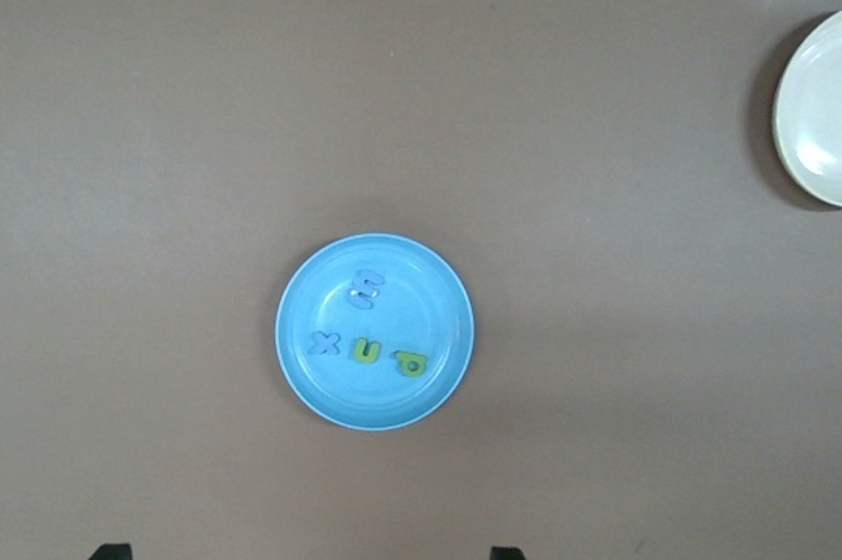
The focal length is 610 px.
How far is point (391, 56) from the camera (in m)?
0.596
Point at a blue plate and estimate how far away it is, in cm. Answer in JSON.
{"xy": [372, 324], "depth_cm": 62.7}
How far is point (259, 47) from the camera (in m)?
0.587
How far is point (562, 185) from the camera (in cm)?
62.4
